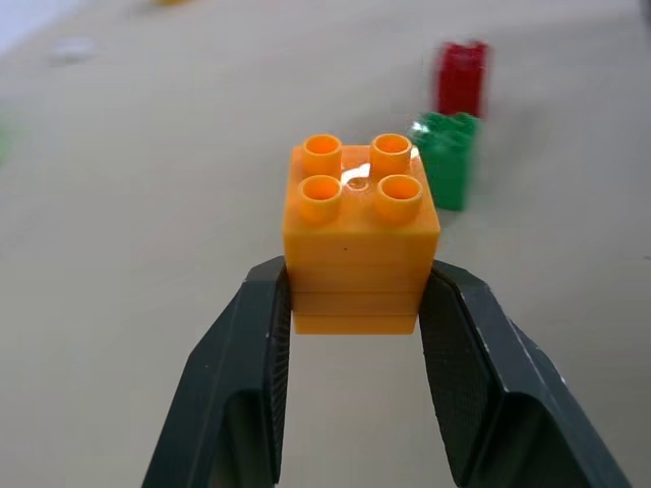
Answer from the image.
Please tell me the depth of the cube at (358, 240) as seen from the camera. Maybe 3.3 inches.
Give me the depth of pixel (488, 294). 3.0 inches.
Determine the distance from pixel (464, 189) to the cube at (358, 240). Approximately 5.4 inches.
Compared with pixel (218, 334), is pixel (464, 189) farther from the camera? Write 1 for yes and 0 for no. 1
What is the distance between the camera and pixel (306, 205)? The depth is 3.2 inches.
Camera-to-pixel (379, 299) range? 3.7 inches from the camera.
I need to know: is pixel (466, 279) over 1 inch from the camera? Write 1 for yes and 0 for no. 1
